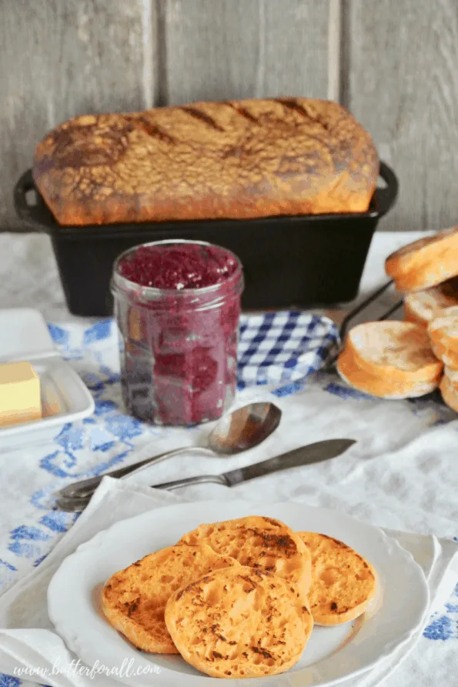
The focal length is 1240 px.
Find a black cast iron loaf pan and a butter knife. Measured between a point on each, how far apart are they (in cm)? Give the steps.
Black cast iron loaf pan: pixel (257, 242), depth ~ 94.6 cm
Butter knife: pixel (242, 474), depth ~ 76.5 cm
Gap across the image ~ 15.9 cm
Depth gap = 94.6 - 76.5 = 18.1 cm
Straight-line distance = sqrt(gap across the image**2 + depth gap**2) = sqrt(15.9**2 + 18.1**2) = 24.1 cm
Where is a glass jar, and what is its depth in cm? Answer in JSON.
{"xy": [178, 331], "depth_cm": 79.7}
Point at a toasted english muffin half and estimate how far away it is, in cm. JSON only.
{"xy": [239, 623], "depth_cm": 61.1}
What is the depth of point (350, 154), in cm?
95.8
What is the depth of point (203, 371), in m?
0.818
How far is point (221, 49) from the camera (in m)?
1.100
